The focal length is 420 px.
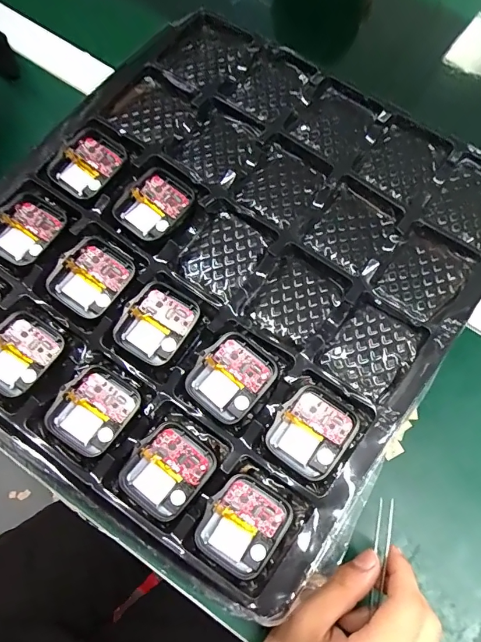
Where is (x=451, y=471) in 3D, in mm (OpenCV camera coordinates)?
(161, 116, 299)

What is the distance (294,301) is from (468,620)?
0.251 meters

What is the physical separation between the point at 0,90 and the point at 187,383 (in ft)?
1.282

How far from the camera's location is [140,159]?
0.277 metres

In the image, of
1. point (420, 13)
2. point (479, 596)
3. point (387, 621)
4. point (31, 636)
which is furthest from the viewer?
point (420, 13)

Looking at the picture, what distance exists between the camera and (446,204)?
0.269 m

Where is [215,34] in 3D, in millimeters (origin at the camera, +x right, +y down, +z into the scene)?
(-16, -190, 329)

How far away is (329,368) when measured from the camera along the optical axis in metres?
0.225

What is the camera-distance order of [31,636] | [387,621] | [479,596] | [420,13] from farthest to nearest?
[420,13] > [31,636] > [479,596] > [387,621]

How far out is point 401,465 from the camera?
299 mm

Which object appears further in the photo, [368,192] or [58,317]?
[368,192]

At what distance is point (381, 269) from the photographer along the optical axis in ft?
0.814

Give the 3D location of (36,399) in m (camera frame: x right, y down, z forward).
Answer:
(-0.104, 0.042, 0.212)

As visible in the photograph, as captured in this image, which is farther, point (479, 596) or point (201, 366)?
point (479, 596)

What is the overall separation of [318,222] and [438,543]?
0.777 feet

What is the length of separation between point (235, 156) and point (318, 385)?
6.10 inches

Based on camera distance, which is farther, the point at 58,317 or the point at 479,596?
the point at 479,596

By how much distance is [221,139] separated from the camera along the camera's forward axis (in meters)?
0.289

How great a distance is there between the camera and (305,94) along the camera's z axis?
0.307 meters

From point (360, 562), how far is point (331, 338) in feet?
0.468

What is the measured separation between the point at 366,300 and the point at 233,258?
0.261 ft

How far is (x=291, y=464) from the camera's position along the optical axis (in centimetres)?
20.2

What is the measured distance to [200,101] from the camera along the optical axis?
29.4cm
